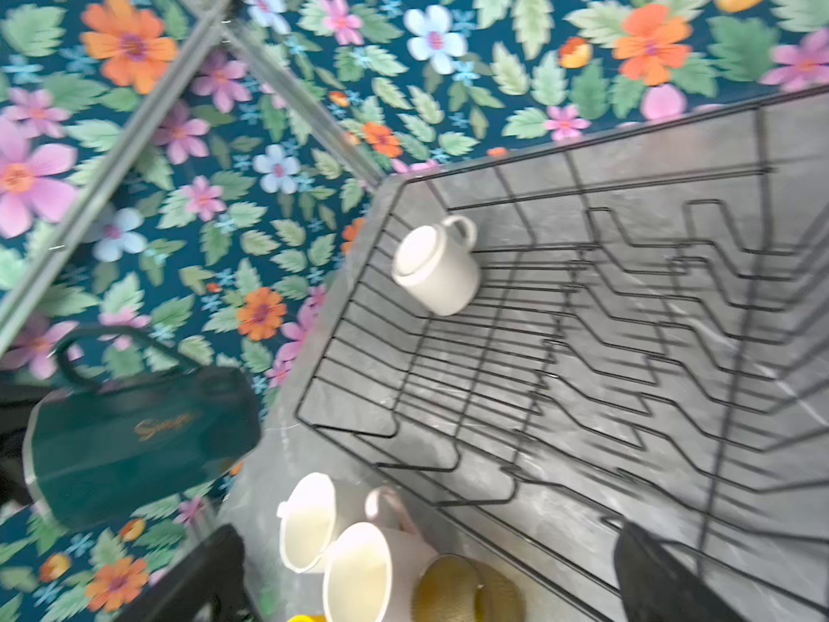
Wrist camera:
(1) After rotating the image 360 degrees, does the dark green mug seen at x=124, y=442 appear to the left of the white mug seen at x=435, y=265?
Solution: yes
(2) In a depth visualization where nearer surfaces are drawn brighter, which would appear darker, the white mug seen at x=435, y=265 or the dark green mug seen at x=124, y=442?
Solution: the white mug
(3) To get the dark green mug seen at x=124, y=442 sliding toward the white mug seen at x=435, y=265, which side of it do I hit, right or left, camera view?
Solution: left
